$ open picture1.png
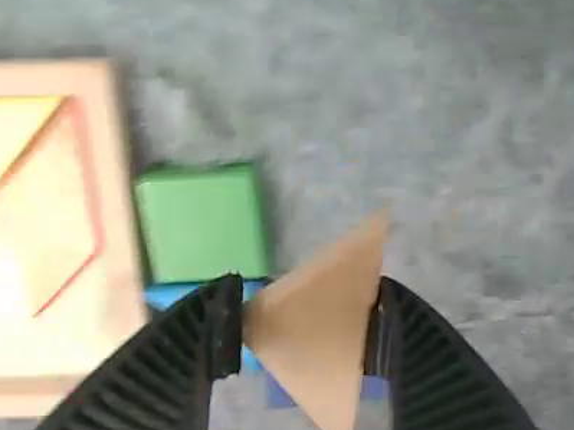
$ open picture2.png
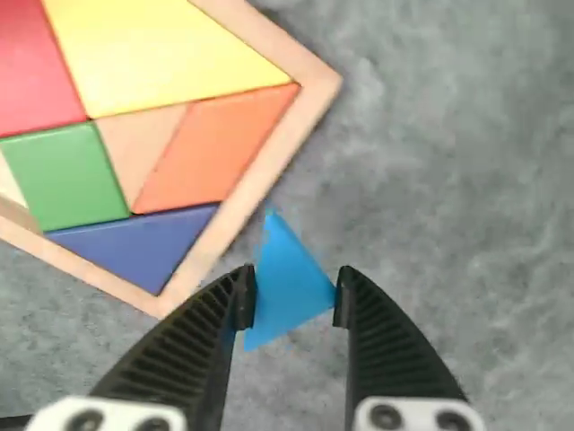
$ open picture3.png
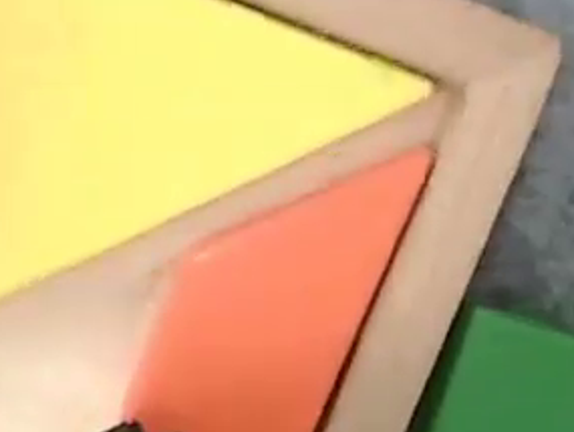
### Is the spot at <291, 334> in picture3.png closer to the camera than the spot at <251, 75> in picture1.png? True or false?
True.

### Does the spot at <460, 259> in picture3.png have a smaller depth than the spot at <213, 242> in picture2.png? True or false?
True.

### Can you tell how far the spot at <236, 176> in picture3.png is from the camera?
120 mm.

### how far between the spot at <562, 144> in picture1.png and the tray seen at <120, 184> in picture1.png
137 mm.

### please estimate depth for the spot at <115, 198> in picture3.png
118 mm.

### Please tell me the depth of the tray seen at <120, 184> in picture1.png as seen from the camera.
201 mm.

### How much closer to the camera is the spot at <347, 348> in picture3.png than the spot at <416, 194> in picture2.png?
34 mm.

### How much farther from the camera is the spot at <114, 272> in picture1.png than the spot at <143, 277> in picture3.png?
90 mm.

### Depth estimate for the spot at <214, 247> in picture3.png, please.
120 mm.

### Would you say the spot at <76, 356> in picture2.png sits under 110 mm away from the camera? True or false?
False.

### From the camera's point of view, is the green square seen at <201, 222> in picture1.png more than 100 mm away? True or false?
True.

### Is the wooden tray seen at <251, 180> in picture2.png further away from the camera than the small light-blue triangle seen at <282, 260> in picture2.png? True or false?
True.

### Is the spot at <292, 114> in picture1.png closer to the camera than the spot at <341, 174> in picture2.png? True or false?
False.

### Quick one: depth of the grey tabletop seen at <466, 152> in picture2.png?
152 mm.

